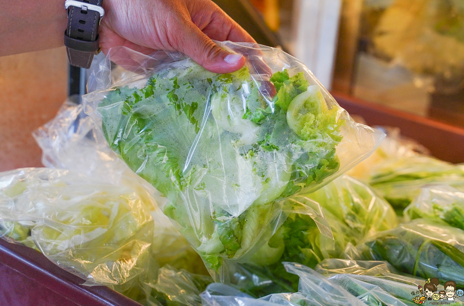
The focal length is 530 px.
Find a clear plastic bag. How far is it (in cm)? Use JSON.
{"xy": [225, 141], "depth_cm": 41.4}
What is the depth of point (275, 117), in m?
0.398
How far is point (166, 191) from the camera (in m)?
0.427
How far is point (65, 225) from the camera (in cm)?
45.2
